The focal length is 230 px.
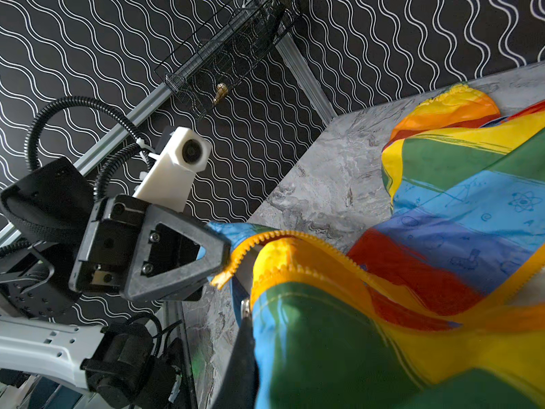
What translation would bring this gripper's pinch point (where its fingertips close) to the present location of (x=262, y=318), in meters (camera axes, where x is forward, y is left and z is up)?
(-0.014, -0.004, 0.011)

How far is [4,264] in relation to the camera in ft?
0.728

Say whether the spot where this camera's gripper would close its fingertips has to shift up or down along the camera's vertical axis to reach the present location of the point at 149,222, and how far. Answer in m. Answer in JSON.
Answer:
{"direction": "up", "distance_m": 0.036}

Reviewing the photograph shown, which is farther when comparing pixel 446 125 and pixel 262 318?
pixel 446 125

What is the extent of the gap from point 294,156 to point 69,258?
67.2cm

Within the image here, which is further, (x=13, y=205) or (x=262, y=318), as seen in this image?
(x=13, y=205)

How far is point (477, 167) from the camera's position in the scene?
254 mm

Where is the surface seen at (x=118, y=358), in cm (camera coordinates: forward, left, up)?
(32.2, 22.6, -21.0)

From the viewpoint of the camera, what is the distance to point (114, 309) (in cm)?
60.0

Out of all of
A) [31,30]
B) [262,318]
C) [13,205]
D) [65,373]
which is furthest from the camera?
[31,30]

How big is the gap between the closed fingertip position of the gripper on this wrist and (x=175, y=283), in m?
0.079

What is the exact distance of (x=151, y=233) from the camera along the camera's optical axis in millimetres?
168

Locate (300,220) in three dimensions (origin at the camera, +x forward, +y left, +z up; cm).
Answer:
(50.2, -5.7, -3.2)

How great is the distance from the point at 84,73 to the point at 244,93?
397mm

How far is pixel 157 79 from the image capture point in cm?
56.5

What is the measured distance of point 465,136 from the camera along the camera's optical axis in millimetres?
269

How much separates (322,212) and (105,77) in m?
0.582

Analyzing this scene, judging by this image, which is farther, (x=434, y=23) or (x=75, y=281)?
(x=434, y=23)

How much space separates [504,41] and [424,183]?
350mm

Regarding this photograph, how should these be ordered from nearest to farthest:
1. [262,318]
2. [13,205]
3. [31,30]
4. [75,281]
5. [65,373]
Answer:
[262,318]
[75,281]
[13,205]
[65,373]
[31,30]

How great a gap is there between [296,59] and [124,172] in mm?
599

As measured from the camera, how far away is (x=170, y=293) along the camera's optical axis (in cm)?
15.7

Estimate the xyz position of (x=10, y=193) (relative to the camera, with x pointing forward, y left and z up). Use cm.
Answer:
(16.8, 21.2, 0.8)

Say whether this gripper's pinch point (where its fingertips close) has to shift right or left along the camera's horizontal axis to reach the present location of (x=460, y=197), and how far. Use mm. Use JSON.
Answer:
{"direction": "right", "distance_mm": 198}

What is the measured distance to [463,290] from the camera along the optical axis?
220mm

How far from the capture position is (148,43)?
1.786 ft

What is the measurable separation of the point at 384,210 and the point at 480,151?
0.456 ft
